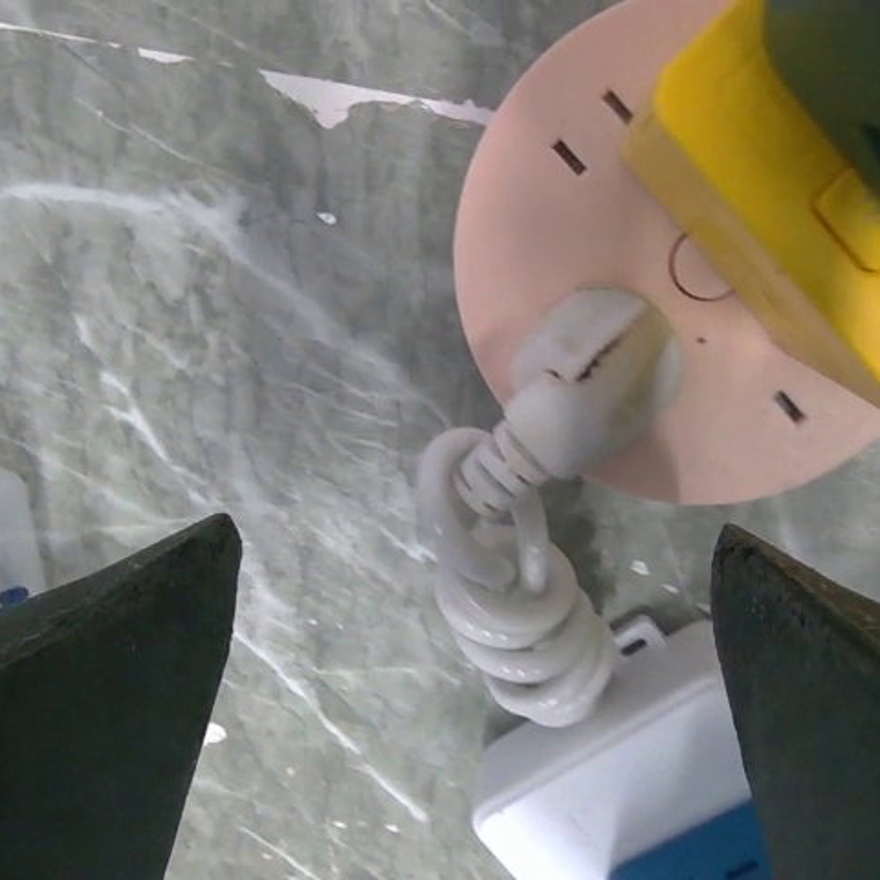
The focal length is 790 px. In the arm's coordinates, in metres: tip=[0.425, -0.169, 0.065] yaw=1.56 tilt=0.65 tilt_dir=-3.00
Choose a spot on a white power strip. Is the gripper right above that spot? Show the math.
White power strip: pixel (604, 787)
Going straight down, the gripper lands at: (475, 537)
Gap right in the picture ≈ 0.027 m
Gap up in the picture ≈ -0.072 m
Picture right, in the arm's axes = (cos(yaw), sin(yaw)) = (cos(1.56), sin(1.56)) = (0.011, 1.000)
Picture up, in the arm's axes = (-sin(yaw), cos(yaw)) = (-1.000, 0.011)
Move = gap right · picture right + gap up · picture up = 0.027 · (0.011, 1.000) + (-0.072) · (-1.000, 0.011) = (0.072, 0.026) m
Target = tip + move = (0.425, -0.169) + (0.072, 0.026) = (0.497, -0.143) m
Length of the move = √(0.072² + 0.026²) = 0.077 m
Lined up (within 0.02 m)? 0.077 ≥ 0.02, so no
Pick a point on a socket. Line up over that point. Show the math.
Socket: pixel (565, 230)
Going straight down, the gripper lands at: (475, 537)
Gap right in the picture ≈ 0.014 m
Gap up in the picture ≈ 0.056 m
Picture right, in the arm's axes = (cos(yaw), sin(yaw)) = (cos(1.56), sin(1.56)) = (0.011, 1.000)
Picture up, in the arm's axes = (-sin(yaw), cos(yaw)) = (-1.000, 0.011)
Move = gap right · picture right + gap up · picture up = 0.014 · (0.011, 1.000) + 0.056 · (-1.000, 0.011) = (-0.056, 0.015) m
Target = tip + move = (0.425, -0.169) + (-0.056, 0.015) = (0.369, -0.154) m
Length of the move = √((-0.056)² + 0.015²) = 0.058 m
Lined up before the move (within 0.02 m)? 0.058 ≥ 0.02, so no
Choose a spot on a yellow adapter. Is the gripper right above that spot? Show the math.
Yellow adapter: pixel (739, 165)
Going straight down, the gripper lands at: (475, 537)
Gap right in the picture ≈ 0.038 m
Gap up in the picture ≈ 0.062 m
Picture right, in the arm's axes = (cos(yaw), sin(yaw)) = (cos(1.56), sin(1.56)) = (0.011, 1.000)
Picture up, in the arm's axes = (-sin(yaw), cos(yaw)) = (-1.000, 0.011)
Move = gap right · picture right + gap up · picture up = 0.038 · (0.011, 1.000) + 0.062 · (-1.000, 0.011) = (-0.062, 0.039) m
Target = tip + move = (0.425, -0.169) + (-0.062, 0.039) = (0.363, -0.130) m
Length of the move = √((-0.062)² + 0.039²) = 0.073 m
Lined up (within 0.02 m)? 0.073 ≥ 0.02, so no
